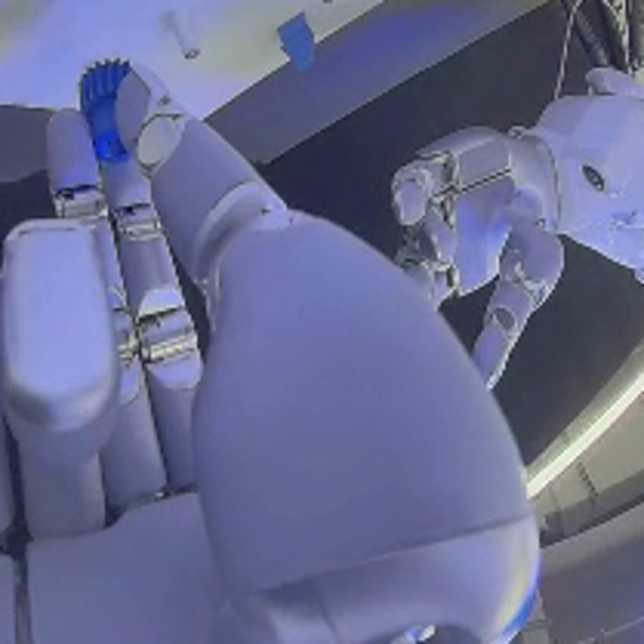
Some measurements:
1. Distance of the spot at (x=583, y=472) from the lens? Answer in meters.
2.983 m.
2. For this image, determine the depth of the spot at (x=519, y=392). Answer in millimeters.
1278 mm, roughly.
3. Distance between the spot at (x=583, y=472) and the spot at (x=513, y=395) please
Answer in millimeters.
It's about 2397 mm.
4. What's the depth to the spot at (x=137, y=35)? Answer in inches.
Roughly 6.1 in from the viewpoint.
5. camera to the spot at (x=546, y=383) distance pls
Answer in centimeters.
Depth: 129.5 cm.
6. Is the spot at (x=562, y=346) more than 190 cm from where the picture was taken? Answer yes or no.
No.
